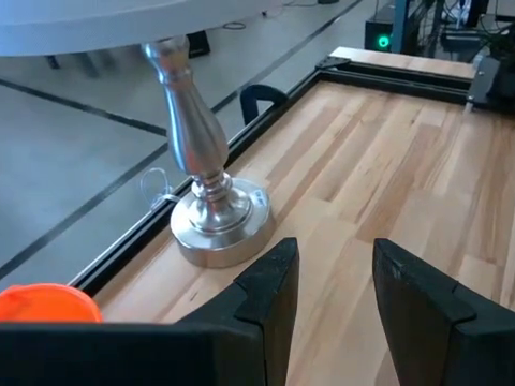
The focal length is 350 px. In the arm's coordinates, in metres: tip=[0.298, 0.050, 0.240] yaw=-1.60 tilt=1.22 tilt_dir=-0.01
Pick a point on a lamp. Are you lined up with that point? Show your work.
Lamp: pixel (207, 198)
Going straight down, the gripper lands: below the picture
Error right in the picture ≈ -0.139 m
Error up in the picture ≈ 0.233 m
Picture right, in the arm's axes = (cos(yaw), sin(yaw)) = (cos(-1.60), sin(-1.60)) = (-0.029, -1.000)
Picture up, in the arm's axes = (-sin(yaw), cos(yaw)) = (1.000, -0.029)
Move = error right × picture right + error up × picture up = -0.139 × (-0.029, -1.000) + 0.233 × (1.000, -0.029) = (0.237, 0.132) m
Goal = tip + move = (0.298, 0.050) + (0.237, 0.132) = (0.535, 0.182) m
Distance to move = √(0.237² + 0.132²) = 0.271 m
Lined up (within 0.02 m)? 0.271 ≥ 0.02, so no
